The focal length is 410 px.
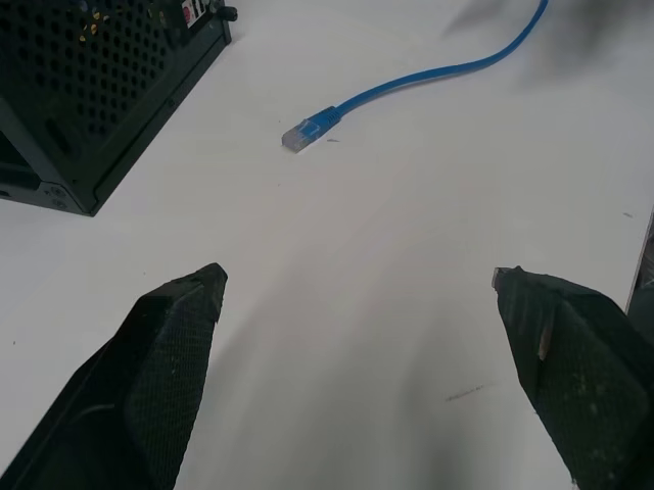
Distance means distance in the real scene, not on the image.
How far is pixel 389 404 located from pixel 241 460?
2.23 inches

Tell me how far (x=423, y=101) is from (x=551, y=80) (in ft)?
0.299

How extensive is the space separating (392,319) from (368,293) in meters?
0.016

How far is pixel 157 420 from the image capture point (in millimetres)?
65

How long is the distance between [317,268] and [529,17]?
27.8cm

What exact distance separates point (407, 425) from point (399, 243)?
3.24 inches

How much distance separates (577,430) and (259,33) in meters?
0.340

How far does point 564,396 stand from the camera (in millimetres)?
72

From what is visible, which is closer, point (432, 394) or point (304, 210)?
point (432, 394)

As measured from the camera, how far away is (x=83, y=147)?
0.642 ft

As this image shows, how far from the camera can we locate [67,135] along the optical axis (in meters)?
0.186

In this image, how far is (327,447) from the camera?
0.142 m

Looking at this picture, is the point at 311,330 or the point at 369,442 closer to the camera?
the point at 369,442

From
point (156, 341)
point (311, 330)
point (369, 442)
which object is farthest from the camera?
point (311, 330)

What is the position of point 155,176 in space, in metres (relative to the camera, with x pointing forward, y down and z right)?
(0.229, -0.041, -0.098)

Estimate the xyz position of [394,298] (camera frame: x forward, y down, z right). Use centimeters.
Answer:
(17.6, 2.2, 2.9)

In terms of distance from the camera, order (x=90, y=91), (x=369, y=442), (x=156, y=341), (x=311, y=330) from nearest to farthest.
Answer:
(x=156, y=341) → (x=369, y=442) → (x=311, y=330) → (x=90, y=91)

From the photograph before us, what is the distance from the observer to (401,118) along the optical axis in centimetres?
24.6

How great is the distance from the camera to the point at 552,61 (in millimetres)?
277

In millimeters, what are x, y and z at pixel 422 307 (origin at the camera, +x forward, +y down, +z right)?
(173, 26, 40)

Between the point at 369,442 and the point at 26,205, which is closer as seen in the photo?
the point at 369,442

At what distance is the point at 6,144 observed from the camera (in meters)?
0.183

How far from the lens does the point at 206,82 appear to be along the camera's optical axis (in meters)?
0.283
